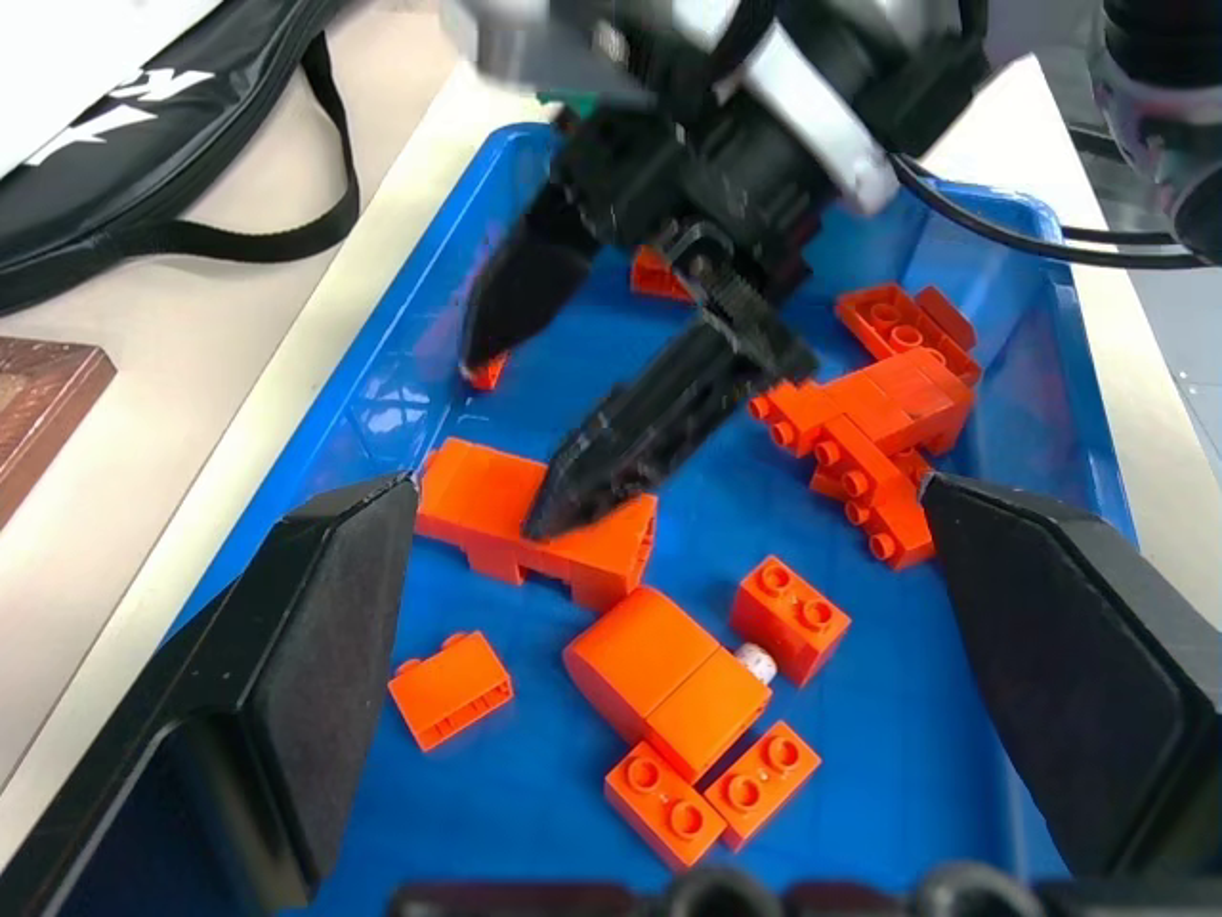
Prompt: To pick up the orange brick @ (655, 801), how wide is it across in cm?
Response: Around 1.6 cm.

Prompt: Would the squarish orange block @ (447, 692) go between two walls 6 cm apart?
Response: Yes.

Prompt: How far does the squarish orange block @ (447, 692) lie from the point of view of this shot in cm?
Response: Around 20.3 cm.

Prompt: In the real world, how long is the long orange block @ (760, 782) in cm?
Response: Around 2.7 cm.

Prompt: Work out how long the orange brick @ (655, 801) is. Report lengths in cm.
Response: Around 2.8 cm.

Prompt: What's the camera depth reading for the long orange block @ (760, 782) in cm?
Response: Around 18.7 cm.

